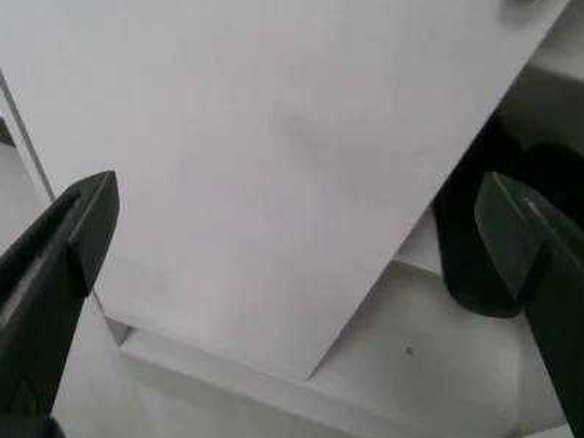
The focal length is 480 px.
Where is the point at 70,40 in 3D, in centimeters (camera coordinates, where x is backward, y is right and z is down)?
(-25.4, -12.0, -9.6)

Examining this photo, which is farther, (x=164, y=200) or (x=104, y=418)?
(x=104, y=418)

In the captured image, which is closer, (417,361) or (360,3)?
(360,3)

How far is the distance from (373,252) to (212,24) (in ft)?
0.64

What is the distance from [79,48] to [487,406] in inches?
23.28

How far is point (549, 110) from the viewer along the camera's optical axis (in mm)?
546

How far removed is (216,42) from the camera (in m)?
0.23

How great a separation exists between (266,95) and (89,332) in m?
0.62

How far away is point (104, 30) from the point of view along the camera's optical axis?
0.798ft

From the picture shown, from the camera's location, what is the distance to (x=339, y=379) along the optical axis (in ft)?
1.99

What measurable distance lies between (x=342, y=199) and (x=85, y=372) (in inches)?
22.87

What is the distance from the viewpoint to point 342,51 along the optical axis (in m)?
0.22

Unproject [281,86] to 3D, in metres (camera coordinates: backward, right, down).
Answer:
(-0.247, -0.006, -0.068)

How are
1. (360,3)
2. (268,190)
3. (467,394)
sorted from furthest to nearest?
1. (467,394)
2. (268,190)
3. (360,3)

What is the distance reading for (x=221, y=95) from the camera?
262 mm

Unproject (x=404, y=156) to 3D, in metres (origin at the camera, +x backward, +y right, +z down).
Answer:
(-0.266, 0.060, -0.034)

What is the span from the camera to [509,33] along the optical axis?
7.74 inches

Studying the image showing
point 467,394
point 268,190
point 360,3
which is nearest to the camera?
point 360,3

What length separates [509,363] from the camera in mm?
634

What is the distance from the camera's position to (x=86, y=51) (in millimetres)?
257

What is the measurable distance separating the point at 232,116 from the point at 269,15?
0.07m

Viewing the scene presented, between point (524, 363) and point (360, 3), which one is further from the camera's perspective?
point (524, 363)

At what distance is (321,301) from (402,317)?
25.7cm
